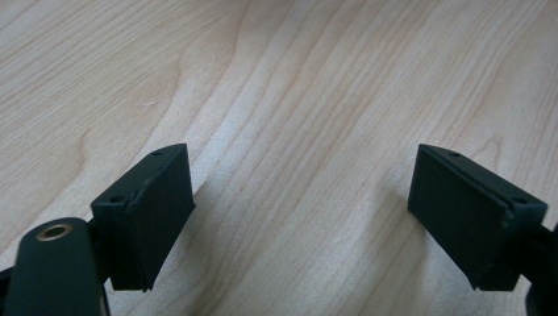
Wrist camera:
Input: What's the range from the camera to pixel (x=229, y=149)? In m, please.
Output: Approx. 0.113 meters
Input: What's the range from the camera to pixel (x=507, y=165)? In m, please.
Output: Approx. 0.111 meters
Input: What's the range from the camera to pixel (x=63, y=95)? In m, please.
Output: Approx. 0.124 meters
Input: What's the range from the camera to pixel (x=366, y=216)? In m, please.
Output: Approx. 0.102 meters
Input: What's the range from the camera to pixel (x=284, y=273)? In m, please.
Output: Approx. 0.094 meters
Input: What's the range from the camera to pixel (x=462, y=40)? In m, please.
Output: Approx. 0.141 meters
